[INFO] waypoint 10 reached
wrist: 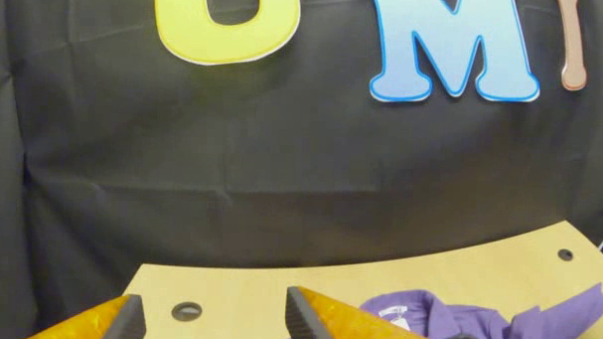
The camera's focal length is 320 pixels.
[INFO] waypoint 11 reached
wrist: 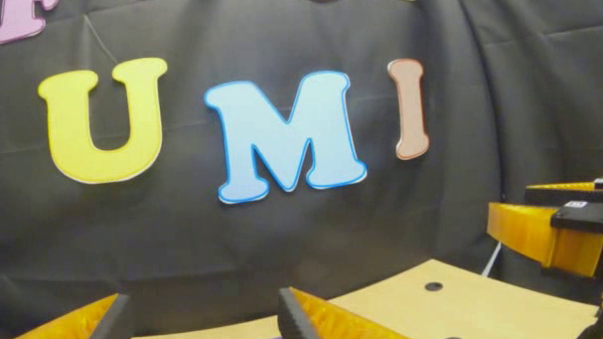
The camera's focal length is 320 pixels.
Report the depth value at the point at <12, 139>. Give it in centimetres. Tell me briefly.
The point at <12, 139> sits about 55.5 cm away.
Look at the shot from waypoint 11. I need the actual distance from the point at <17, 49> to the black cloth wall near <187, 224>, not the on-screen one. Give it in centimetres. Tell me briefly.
It's about 73.6 cm.
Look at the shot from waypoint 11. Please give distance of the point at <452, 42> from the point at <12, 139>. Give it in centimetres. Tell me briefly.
Around 151.6 cm.
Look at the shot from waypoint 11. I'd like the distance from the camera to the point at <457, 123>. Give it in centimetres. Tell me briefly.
107.1 cm, roughly.
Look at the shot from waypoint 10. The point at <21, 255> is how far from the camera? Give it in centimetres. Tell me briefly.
The depth is 64.0 cm.
